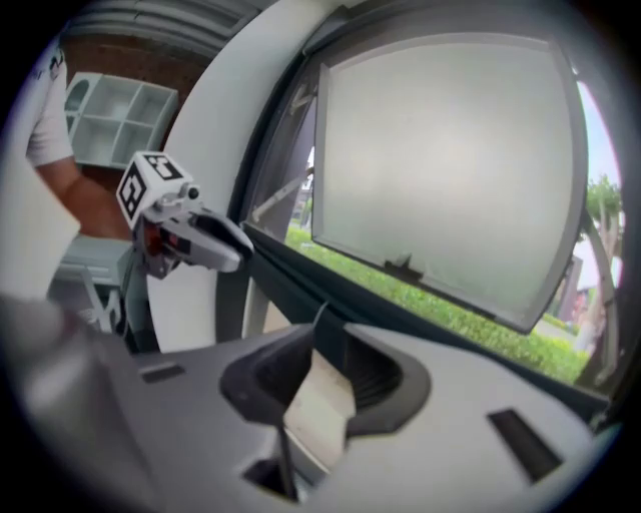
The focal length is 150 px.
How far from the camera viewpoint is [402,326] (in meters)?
0.130

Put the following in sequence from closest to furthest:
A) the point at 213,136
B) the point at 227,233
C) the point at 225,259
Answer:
the point at 225,259 < the point at 227,233 < the point at 213,136

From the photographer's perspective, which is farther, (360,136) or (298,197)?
(298,197)

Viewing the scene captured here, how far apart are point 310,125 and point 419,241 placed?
0.607 metres

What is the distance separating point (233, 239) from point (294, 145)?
50.1 centimetres

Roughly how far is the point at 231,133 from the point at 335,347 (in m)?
0.626

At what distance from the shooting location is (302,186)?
56.8 centimetres

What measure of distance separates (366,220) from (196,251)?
1.537 ft

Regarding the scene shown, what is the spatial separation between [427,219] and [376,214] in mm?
158

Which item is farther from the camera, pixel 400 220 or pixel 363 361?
pixel 400 220

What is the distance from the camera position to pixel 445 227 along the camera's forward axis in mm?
326

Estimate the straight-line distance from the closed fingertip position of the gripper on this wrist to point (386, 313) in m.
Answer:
0.079

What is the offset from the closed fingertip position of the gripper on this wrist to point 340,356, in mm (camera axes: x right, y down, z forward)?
(28, 82, 65)

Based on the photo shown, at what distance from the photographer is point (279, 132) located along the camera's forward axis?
0.411 m

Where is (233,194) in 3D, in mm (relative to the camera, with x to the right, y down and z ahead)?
(-297, -189, 438)

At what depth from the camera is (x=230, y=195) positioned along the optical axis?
1.465ft

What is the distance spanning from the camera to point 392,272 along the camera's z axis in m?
0.426

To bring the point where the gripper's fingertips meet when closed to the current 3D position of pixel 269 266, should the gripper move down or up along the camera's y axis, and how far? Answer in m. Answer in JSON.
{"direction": "up", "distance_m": 0.026}

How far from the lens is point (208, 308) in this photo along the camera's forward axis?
49.5cm

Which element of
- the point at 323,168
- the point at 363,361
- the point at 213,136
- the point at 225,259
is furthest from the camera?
the point at 323,168

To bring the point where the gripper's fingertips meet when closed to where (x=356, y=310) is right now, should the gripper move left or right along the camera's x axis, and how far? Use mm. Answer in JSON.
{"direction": "right", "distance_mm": 44}

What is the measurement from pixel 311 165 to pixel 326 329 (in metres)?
0.579

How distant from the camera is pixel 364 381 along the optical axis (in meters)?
0.077

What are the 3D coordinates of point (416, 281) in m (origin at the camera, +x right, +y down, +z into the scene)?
(0.254, 0.080, 0.375)

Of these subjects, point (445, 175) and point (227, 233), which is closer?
point (227, 233)

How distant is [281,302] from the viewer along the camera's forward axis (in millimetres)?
264

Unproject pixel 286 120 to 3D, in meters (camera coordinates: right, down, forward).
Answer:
(-0.126, -0.448, 0.410)
